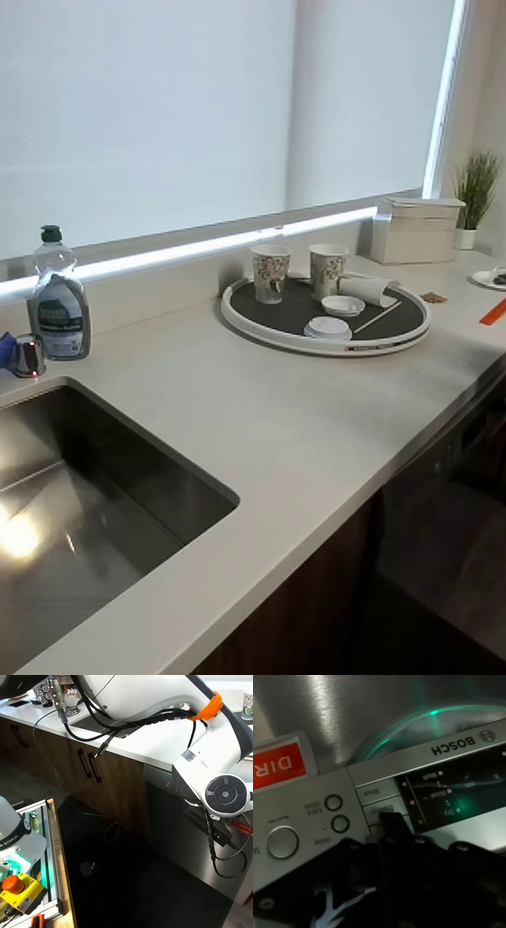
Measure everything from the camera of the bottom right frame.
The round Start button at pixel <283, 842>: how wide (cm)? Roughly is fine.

roughly 2cm

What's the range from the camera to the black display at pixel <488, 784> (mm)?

Looks like 186mm.

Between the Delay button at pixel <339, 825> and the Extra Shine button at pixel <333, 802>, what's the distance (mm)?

17mm

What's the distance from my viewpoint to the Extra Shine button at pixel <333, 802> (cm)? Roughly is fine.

It's about 18cm away.

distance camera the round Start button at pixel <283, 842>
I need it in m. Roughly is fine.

About 0.18m from the camera.

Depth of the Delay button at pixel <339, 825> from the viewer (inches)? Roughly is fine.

I'd say 7in.

